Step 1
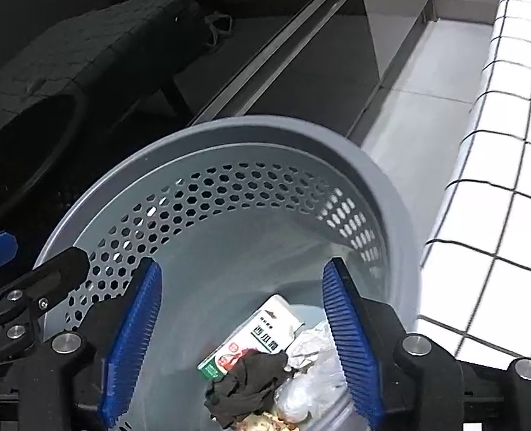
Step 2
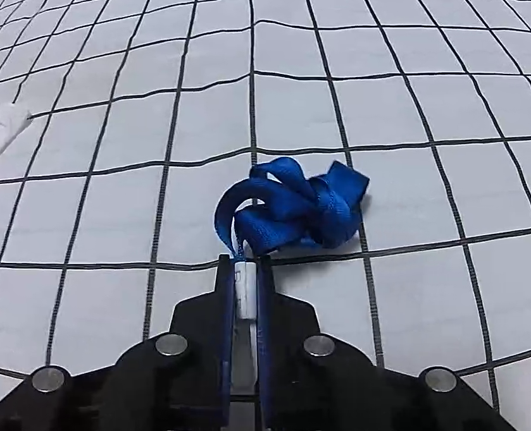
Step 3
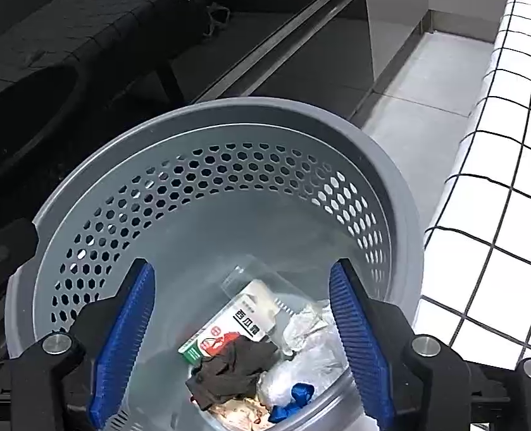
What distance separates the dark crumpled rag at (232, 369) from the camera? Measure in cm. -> 36.7 centimetres
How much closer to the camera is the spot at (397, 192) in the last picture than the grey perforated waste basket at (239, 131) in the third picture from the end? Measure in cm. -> 8.6 centimetres
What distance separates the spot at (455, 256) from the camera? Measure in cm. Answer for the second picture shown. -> 13.1 centimetres
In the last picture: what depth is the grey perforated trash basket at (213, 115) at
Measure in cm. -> 30.3 centimetres
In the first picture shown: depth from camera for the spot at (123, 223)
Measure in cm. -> 32.3 centimetres
